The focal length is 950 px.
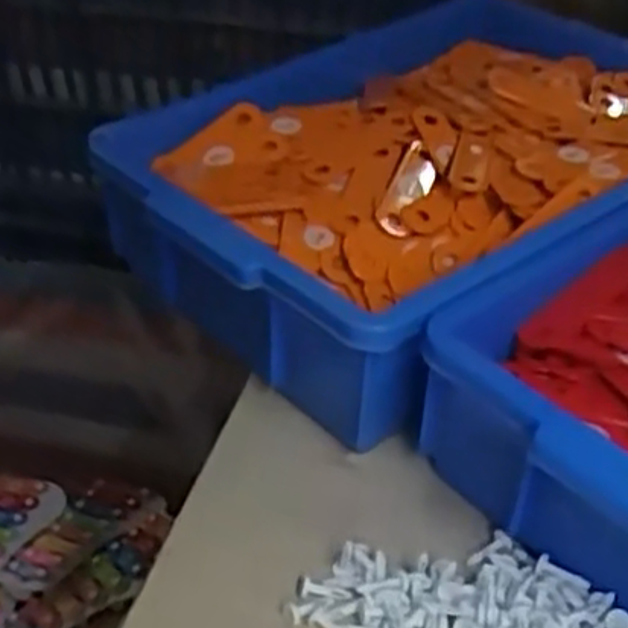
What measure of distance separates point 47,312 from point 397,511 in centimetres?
69.3

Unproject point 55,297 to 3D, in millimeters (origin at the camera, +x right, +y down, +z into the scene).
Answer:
(-292, -19, 1064)

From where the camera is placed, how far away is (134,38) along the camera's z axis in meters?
0.992

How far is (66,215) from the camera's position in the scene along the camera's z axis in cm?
113.7

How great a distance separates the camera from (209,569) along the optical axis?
0.441 meters

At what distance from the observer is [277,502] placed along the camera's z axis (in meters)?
0.477

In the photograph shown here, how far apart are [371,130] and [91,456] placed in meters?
0.749

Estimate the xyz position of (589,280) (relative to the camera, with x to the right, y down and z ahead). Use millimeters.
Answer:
(140, -17, 494)

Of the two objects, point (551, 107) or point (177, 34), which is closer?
point (551, 107)

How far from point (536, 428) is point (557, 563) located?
3.33 inches

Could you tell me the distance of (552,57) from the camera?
691mm

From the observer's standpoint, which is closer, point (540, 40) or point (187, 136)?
point (187, 136)

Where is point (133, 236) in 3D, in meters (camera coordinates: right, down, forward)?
(-0.107, -0.046, 0.557)

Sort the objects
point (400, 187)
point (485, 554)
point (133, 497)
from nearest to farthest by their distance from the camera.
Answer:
point (485, 554) < point (400, 187) < point (133, 497)

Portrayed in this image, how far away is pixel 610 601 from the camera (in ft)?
1.378

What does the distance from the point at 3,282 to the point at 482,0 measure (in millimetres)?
670

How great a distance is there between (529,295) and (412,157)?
125 mm

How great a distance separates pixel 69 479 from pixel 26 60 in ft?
1.722

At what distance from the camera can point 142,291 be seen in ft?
3.342

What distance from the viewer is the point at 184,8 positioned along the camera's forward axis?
95.3cm

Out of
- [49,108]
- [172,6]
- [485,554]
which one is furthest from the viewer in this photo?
[49,108]

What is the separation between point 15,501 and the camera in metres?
1.157
